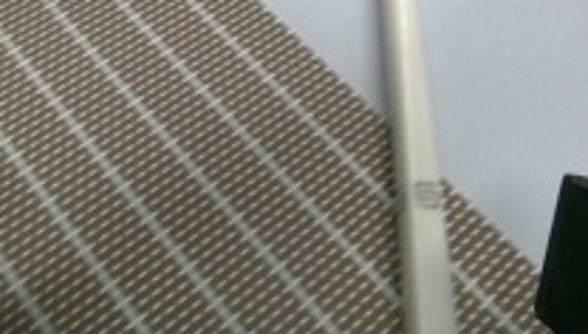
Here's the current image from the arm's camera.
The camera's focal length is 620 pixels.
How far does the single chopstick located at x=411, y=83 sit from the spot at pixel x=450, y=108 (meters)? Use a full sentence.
The distance from the spot at pixel x=450, y=108 to the single chopstick located at x=411, y=83 is 0.010 meters.
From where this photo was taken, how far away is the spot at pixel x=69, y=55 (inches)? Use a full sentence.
In camera coordinates, the spot at pixel x=69, y=55 has a depth of 4.9 inches.
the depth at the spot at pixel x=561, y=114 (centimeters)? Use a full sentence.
From the lens, the spot at pixel x=561, y=114 is about 14.1 centimeters away.
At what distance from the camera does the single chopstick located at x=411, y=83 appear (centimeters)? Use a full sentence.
From the lens, the single chopstick located at x=411, y=83 is about 13.5 centimeters away.
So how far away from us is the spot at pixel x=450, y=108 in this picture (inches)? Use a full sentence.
The spot at pixel x=450, y=108 has a depth from the camera of 5.4 inches.
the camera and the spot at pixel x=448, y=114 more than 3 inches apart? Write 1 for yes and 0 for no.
1
